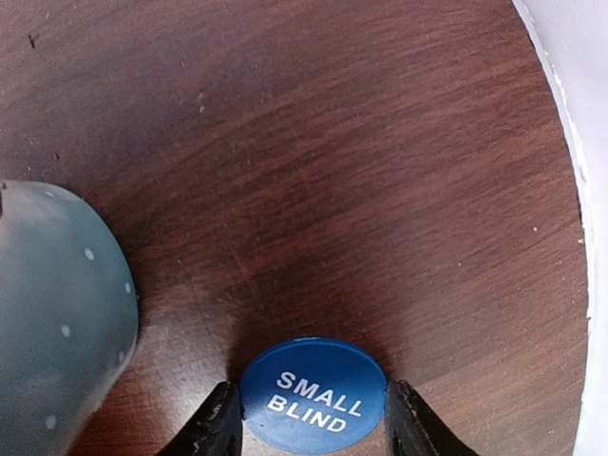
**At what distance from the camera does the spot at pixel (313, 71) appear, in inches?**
I'd say 3.2 in.

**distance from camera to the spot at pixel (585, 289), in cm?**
The spot at pixel (585, 289) sits about 9.5 cm away.

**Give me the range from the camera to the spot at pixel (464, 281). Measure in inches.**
The spot at pixel (464, 281) sits about 3.6 in away.

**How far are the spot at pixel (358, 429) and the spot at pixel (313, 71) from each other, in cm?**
Roughly 10.9 cm in a straight line.

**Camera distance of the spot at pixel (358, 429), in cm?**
It's about 8.9 cm away.

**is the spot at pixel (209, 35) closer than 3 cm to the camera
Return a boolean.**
False

